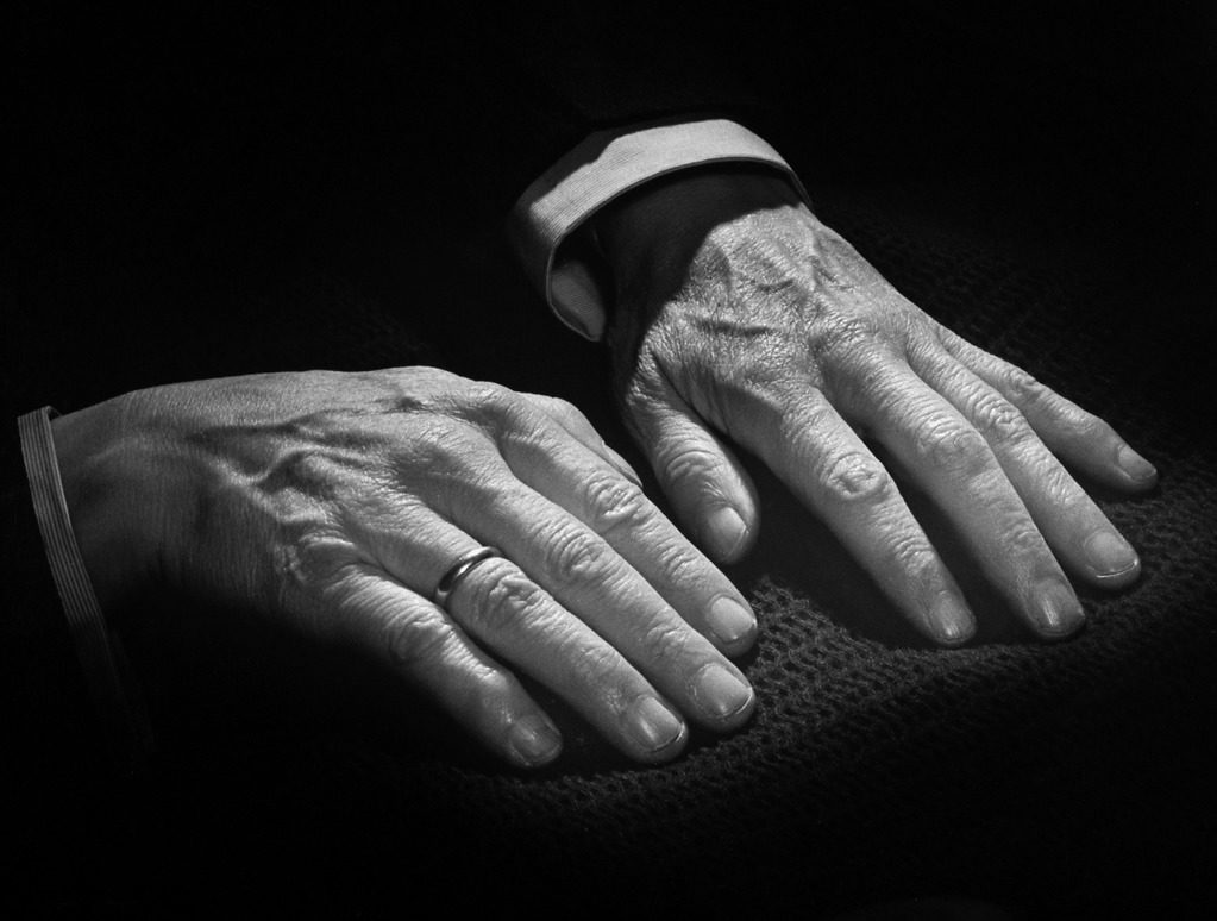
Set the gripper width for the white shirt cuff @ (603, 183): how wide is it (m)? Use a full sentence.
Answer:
The white shirt cuff @ (603, 183) is approximately 0.075m in width.
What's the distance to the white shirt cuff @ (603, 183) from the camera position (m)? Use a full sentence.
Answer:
The distance from the camera to the white shirt cuff @ (603, 183) comes out to 0.499m.
